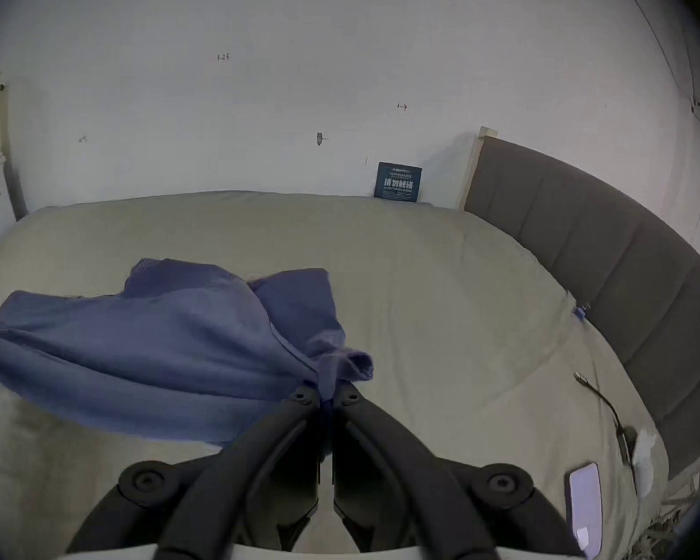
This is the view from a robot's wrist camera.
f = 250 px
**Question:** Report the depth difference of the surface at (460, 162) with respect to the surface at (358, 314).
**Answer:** Around 50.9 cm

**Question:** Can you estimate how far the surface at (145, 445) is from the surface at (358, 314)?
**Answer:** Around 31.7 cm

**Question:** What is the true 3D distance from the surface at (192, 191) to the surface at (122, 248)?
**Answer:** Around 44.7 cm

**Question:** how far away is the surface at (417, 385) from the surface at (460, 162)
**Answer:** Around 91.0 cm

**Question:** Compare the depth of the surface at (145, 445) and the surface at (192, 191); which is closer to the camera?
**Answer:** The surface at (145, 445)

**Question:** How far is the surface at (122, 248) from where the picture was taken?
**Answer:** Around 39.0 cm

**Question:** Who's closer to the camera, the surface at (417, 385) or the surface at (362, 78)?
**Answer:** The surface at (417, 385)

